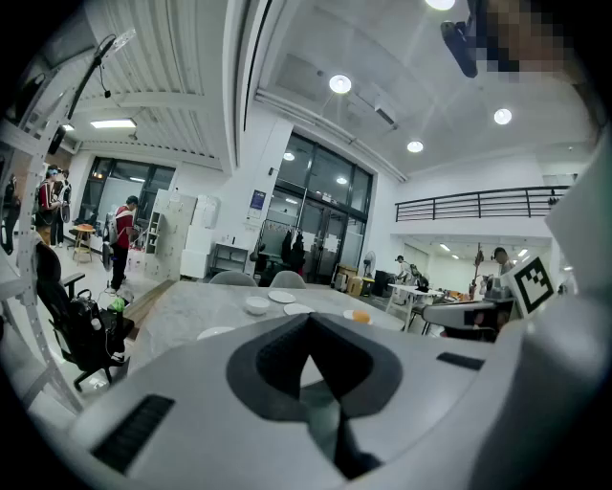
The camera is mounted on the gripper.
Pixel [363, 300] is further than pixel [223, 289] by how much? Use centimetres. 294
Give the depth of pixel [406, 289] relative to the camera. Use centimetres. 199
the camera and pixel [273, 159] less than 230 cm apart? no
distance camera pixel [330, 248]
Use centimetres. 453
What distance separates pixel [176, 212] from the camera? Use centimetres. 224
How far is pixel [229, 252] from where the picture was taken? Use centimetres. 299
